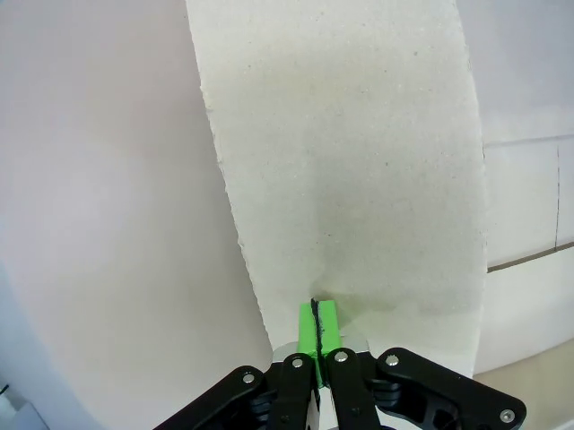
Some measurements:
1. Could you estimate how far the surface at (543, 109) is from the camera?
approximately 17.3 cm
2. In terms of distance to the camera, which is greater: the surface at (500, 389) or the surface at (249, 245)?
the surface at (500, 389)
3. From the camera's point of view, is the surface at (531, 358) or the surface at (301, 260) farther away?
the surface at (531, 358)
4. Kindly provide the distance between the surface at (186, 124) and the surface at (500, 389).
approximately 35.5 cm
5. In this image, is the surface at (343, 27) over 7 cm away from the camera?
yes
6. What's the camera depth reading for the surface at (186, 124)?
approximately 21.8 cm
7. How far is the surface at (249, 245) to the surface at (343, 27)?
approximately 9.9 cm
